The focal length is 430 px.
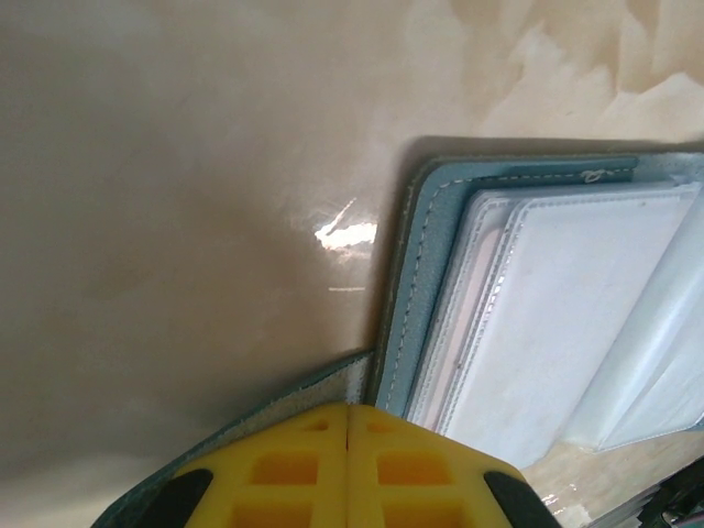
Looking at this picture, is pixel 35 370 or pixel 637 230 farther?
pixel 637 230

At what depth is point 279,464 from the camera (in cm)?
7.3

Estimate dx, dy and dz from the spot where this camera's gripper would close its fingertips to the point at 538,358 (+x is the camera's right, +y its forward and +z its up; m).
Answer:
(0.048, 0.016, 0.011)

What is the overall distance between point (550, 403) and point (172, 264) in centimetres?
11.5

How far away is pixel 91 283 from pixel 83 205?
1.1cm

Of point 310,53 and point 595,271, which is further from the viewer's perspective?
point 595,271

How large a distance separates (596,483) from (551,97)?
244mm

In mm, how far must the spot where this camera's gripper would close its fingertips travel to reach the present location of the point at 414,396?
16

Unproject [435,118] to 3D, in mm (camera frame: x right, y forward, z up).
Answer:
(14, 69, 24)

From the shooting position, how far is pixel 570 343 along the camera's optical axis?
0.113 meters

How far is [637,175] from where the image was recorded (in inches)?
3.77

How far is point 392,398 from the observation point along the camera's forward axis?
0.314ft

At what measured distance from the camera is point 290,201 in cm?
6.5

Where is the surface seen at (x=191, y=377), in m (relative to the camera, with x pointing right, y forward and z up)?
(-0.026, 0.074, -0.019)

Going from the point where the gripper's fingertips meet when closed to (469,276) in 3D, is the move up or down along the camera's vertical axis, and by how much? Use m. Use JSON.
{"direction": "up", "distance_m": 0.033}

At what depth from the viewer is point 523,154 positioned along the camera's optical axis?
8.2 centimetres

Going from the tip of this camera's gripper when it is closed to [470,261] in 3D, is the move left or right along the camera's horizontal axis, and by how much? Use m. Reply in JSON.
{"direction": "right", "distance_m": 0.023}

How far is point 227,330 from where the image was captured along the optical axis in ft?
0.237

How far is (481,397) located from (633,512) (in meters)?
0.345

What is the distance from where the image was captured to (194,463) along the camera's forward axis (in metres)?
0.067

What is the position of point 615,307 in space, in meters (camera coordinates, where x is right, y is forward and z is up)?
(0.071, 0.112, -0.010)

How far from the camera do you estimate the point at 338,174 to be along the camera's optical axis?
0.066m

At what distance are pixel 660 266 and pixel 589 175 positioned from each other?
47mm

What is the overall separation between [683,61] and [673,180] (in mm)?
26
